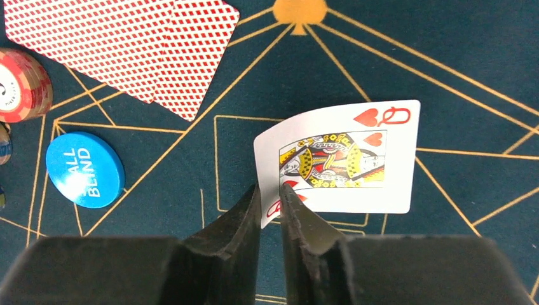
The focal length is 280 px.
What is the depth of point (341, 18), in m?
0.125
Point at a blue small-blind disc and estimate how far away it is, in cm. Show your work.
Position in the image: (84, 168)
Opposite edges: (55, 139), (114, 199)
Size in the image = sqrt((114 - 55)**2 + (199 - 139)**2) = 84 px
Real size ~ 5.0 cm
Depth = focal length * real size / size in the image = 280 * 5.0 / 84 = 16.7 cm
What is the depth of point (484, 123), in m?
0.131
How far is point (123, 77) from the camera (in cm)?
14.9
